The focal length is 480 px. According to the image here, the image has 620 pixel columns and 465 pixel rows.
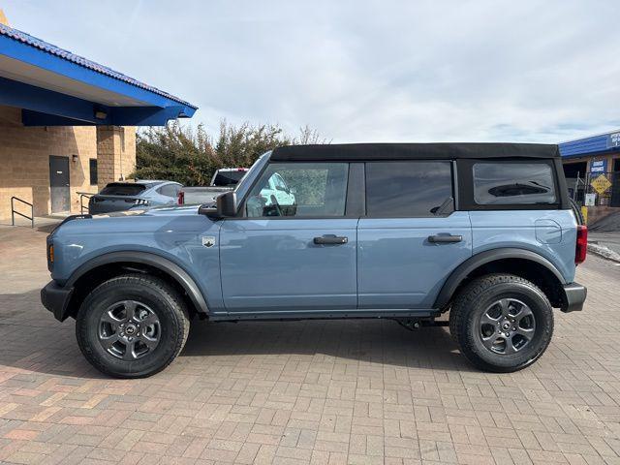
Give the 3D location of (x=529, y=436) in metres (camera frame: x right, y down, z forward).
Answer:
(1.40, 1.30, 3.09)

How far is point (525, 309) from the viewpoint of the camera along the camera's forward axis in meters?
3.98

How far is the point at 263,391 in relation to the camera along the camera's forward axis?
3.73 metres

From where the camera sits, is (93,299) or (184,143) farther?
(184,143)

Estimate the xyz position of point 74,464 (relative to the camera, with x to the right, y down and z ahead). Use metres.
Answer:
(-1.36, 1.34, 2.79)

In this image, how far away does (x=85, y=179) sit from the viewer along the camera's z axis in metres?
19.9

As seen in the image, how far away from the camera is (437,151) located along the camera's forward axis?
408cm

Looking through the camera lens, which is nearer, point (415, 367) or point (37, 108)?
point (415, 367)

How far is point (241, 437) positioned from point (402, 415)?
3.66 ft

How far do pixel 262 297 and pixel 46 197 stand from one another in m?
16.4

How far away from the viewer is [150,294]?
384 centimetres

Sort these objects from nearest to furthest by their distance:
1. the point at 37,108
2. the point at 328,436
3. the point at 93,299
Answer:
the point at 328,436 < the point at 93,299 < the point at 37,108

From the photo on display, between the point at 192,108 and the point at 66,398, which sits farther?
the point at 192,108

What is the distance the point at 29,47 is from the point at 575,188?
23.0 metres

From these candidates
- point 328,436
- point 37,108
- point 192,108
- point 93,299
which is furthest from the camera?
point 192,108

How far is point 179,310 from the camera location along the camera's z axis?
12.8 ft

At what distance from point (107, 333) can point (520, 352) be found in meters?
3.41

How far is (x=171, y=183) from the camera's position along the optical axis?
13.2 m

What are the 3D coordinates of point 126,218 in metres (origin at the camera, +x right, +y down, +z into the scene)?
(-1.52, -0.12, 4.00)

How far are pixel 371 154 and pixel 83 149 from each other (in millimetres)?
18615

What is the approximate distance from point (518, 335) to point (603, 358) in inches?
42.4

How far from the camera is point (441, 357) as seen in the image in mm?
4414

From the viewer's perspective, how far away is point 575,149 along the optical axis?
3055 cm
